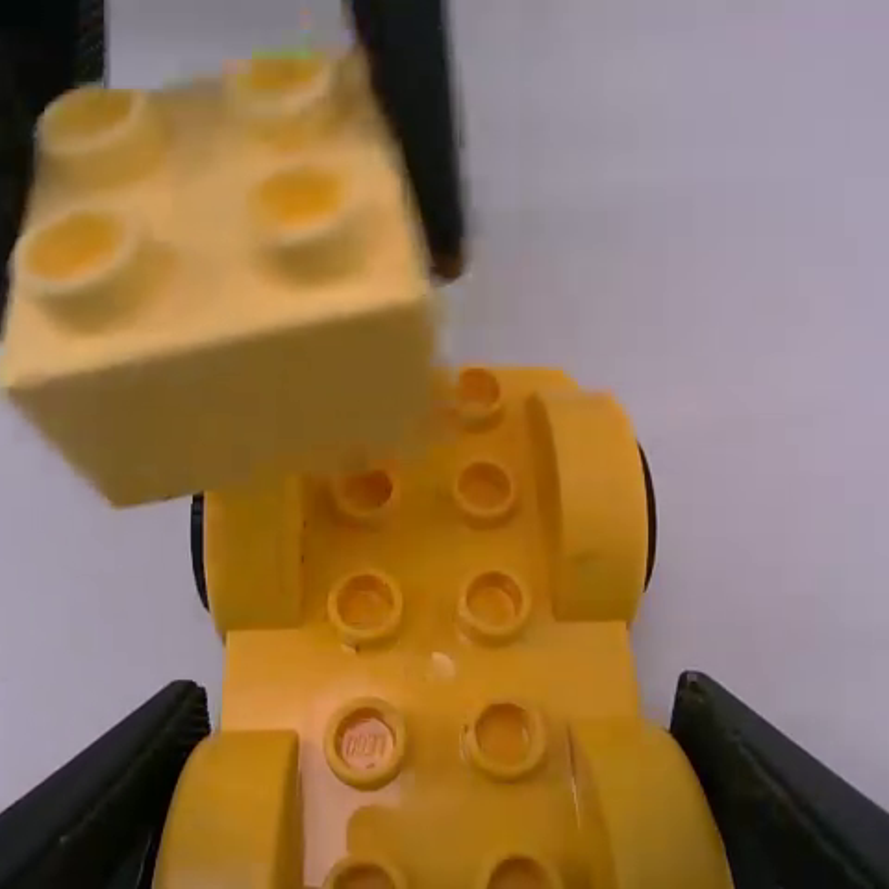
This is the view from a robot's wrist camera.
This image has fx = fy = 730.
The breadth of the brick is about 3.1 cm.
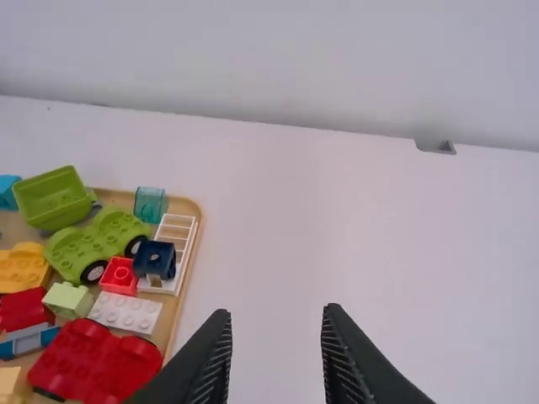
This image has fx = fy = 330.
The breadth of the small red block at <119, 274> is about 3.3 cm.
